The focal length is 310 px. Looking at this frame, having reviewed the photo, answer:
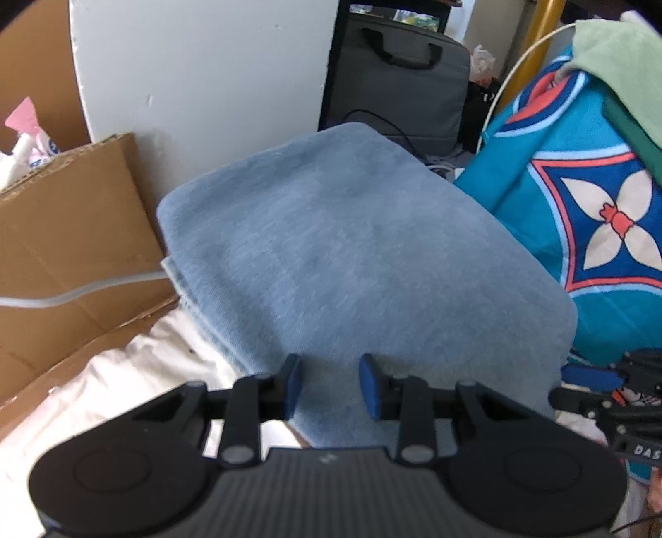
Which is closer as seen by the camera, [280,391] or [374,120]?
[280,391]

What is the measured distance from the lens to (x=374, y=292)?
18.7 centimetres

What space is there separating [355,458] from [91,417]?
1.038ft

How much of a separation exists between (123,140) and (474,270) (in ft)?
1.033

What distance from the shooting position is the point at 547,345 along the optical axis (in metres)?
0.182

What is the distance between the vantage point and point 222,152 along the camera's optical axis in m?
0.313

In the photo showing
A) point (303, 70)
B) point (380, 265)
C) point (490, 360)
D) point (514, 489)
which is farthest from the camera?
point (303, 70)

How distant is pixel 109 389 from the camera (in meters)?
0.250

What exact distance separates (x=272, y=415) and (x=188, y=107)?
11.60 inches

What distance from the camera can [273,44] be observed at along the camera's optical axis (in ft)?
0.814

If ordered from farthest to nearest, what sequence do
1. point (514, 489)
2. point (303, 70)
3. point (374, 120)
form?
point (374, 120)
point (303, 70)
point (514, 489)

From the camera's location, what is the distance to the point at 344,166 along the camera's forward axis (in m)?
0.276

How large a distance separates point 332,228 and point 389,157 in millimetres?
138

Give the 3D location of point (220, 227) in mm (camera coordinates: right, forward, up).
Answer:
(-79, 211, 44)

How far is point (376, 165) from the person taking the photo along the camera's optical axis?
0.943ft

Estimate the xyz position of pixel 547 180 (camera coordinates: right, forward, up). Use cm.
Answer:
(23.2, 25.9, 11.6)

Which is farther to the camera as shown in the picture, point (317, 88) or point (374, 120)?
point (374, 120)

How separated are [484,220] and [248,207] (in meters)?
0.206

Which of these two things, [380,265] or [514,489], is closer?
[514,489]

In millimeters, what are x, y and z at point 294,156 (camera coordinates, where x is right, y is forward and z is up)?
(-32, 264, 120)

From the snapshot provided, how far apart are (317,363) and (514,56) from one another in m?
2.644

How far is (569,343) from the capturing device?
0.185m

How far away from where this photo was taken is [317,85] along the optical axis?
0.323 meters
